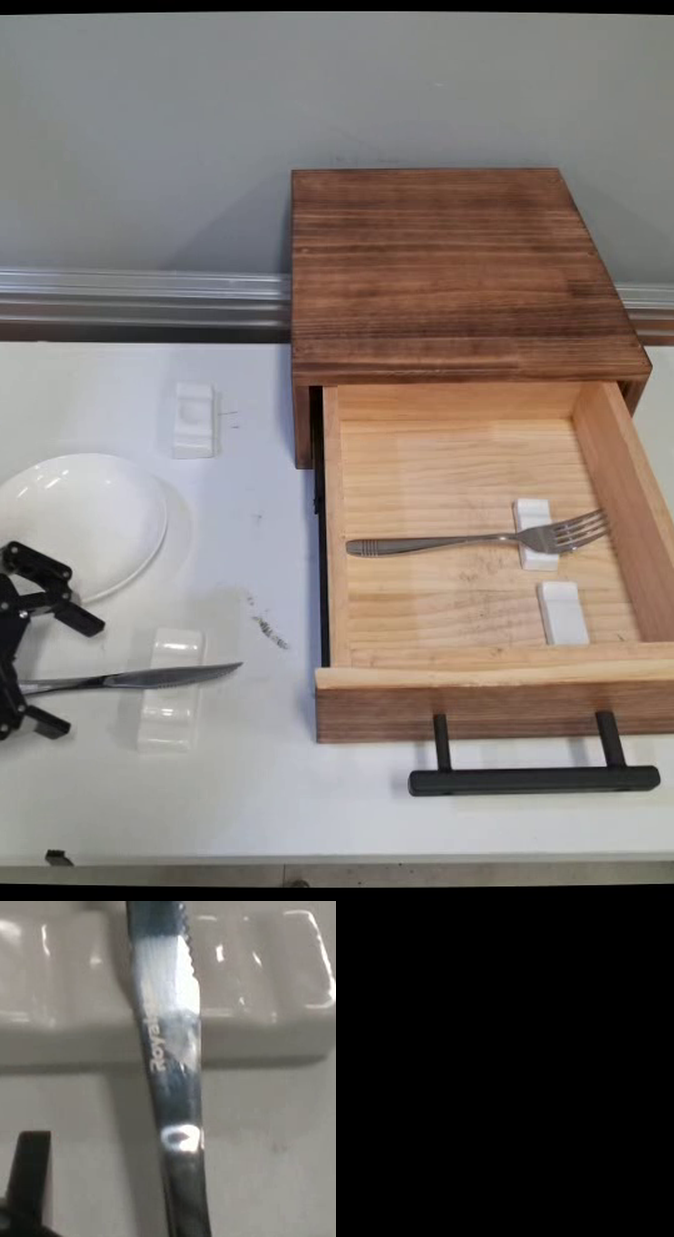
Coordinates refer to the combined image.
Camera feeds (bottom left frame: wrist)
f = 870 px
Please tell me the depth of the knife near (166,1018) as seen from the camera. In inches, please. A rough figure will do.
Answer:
Approximately 9 in
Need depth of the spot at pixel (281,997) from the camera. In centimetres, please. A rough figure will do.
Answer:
Approximately 24 cm
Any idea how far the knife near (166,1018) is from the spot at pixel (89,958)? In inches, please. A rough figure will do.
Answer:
Approximately 1 in
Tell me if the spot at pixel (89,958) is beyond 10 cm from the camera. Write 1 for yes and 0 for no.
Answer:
1
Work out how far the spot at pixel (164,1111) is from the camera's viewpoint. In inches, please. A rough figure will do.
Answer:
Approximately 9 in
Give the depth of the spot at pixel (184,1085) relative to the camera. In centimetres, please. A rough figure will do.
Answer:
Approximately 23 cm
